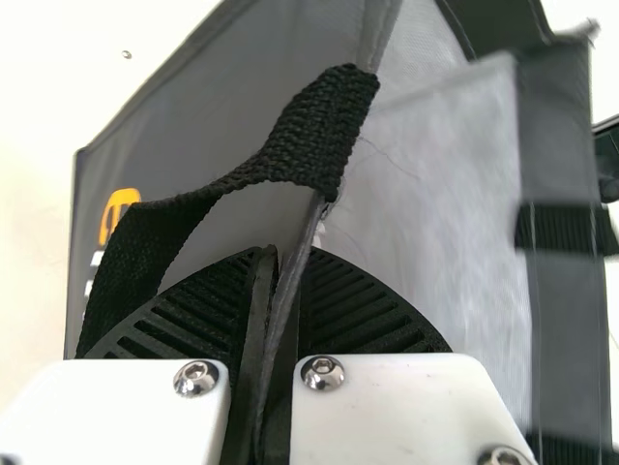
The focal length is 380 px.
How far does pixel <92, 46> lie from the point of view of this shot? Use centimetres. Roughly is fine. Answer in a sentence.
Measured from the camera, pixel <92, 46> is 55 cm away.

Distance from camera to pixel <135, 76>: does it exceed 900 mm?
No

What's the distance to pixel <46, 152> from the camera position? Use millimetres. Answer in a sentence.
Pixel <46, 152> is at a depth of 471 mm.

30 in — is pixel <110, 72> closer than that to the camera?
Yes

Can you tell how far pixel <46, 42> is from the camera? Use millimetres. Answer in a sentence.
The camera is separated from pixel <46, 42> by 512 mm.

